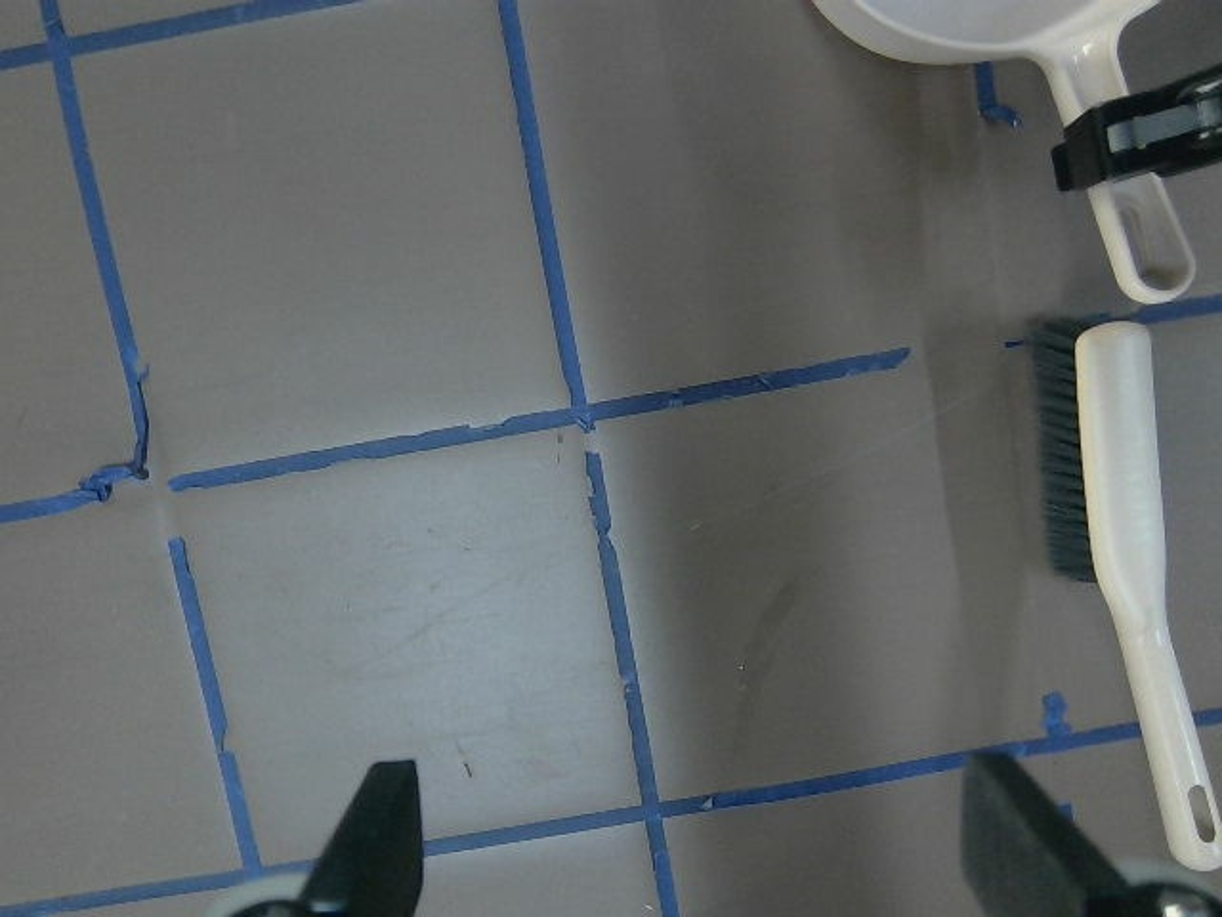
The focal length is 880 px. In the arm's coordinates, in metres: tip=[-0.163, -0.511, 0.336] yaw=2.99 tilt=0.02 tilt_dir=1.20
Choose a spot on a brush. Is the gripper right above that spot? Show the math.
Brush: at (1093, 367)
Where the gripper would land: (640, 489)
Offset right in the image ≈ 0.228 m
Offset up in the image ≈ 0.067 m
Image right, in the arm's axes = (cos(yaw), sin(yaw)) = (cos(2.99), sin(2.99)) = (-0.989, 0.151)
Image up, in the arm's axes = (-sin(yaw), cos(yaw)) = (-0.151, -0.989)
Move = offset right * image right + offset up * image up = 0.228 * (-0.989, 0.151) + 0.067 * (-0.151, -0.989) = (-0.236, -0.032) m
New position = tip + move = (-0.163, -0.511) + (-0.236, -0.032) = (-0.399, -0.543) m
Distance to move = sqrt((-0.236)^2 + (-0.032)^2) = 0.238 m
Lined up (within 0.02 m)? 0.238 >= 0.02, so no
